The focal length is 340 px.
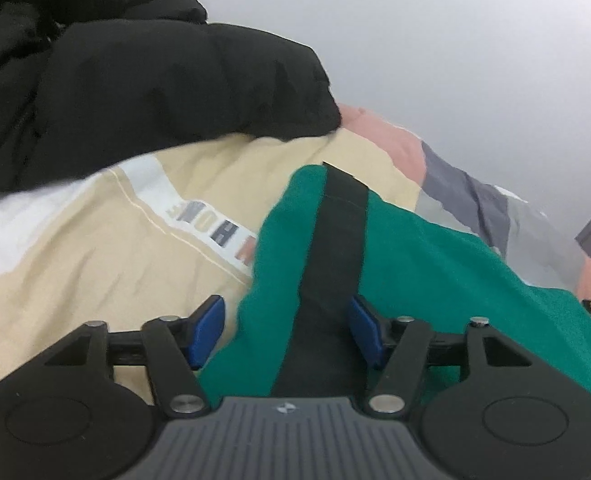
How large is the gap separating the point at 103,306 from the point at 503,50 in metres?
1.510

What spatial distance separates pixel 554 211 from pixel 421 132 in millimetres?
839

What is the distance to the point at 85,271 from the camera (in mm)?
170

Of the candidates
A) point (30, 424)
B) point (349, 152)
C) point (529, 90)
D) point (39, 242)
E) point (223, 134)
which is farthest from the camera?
point (529, 90)

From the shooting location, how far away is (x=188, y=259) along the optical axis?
205 mm

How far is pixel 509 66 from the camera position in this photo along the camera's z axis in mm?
1055

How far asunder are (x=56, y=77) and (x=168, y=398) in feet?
0.802

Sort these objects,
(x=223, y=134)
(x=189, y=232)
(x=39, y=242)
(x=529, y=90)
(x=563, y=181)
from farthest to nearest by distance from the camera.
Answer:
1. (x=563, y=181)
2. (x=529, y=90)
3. (x=223, y=134)
4. (x=189, y=232)
5. (x=39, y=242)

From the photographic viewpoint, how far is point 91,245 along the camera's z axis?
0.597ft

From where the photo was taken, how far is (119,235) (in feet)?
0.646

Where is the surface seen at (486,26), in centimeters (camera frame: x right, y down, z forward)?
(76.5, -83.6, 99.0)

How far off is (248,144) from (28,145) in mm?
197

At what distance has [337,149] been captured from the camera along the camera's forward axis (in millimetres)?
359

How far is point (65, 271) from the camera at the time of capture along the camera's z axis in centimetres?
16.1

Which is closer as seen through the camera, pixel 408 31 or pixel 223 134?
pixel 223 134

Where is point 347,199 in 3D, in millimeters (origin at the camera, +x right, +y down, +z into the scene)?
(33, -26, 215)

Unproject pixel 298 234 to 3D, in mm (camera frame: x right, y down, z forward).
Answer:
(2, -3, 190)

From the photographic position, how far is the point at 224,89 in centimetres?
26.8

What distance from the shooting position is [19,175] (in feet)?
0.581

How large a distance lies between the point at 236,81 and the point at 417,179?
24.4 cm

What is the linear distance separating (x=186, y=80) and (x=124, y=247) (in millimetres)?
143

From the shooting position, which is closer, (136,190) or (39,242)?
(39,242)
